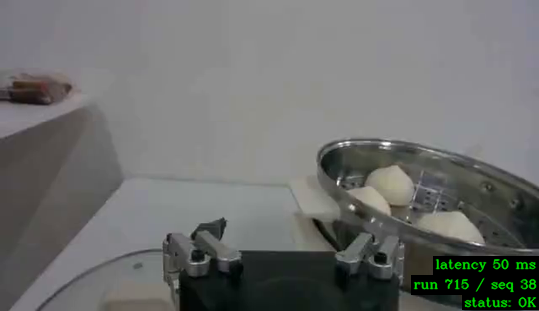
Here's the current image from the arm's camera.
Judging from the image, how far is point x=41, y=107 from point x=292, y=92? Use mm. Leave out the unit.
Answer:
516
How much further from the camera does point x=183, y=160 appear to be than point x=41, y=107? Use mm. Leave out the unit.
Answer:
203
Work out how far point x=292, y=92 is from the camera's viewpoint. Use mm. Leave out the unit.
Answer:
665
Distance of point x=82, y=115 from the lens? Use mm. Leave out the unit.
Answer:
688
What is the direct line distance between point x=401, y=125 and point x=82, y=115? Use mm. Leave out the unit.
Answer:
801
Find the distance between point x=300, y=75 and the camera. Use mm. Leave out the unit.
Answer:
648
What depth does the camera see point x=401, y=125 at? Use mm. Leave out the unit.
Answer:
702
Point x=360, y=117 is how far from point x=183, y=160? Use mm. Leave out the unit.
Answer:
468
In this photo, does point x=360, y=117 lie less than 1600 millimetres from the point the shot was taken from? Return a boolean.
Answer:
true
